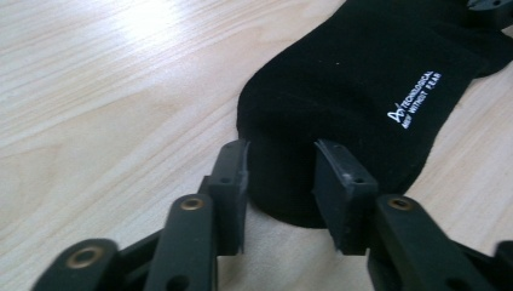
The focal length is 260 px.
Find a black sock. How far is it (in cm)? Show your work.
Position in the image: (362, 87)
Edge pixels: (271, 62), (423, 160)
Apparent size = sqrt((423 - 271)^2 + (160 - 62)^2) = 181 px
Actual size ≈ 8.2 cm
Depth = focal length * actual size / apparent size = 260 * 8.2 / 181 = 11.8 cm
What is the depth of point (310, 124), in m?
0.099
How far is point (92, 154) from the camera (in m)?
0.115
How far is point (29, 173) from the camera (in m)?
0.109
